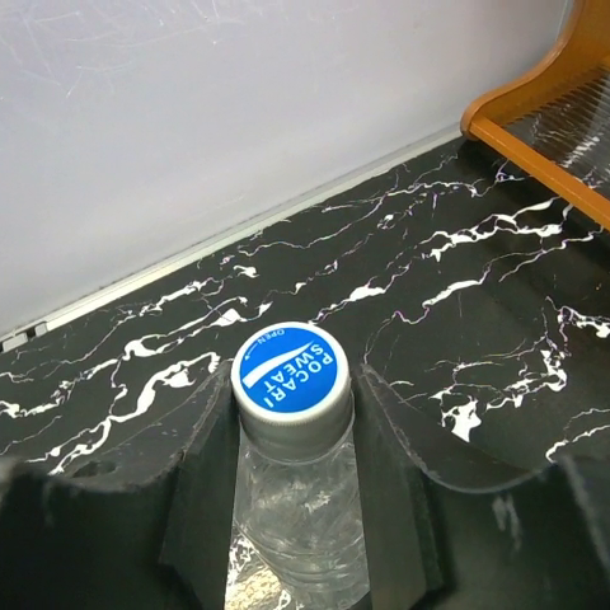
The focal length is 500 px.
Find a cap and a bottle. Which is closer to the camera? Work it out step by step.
Cap: at (291, 369), depth ≈ 12.2 cm
Bottle: at (296, 507), depth ≈ 15.0 cm
Depths: 12.2 < 15.0
Answer: cap
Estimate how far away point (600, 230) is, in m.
0.401
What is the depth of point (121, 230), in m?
0.457
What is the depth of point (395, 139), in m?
0.525
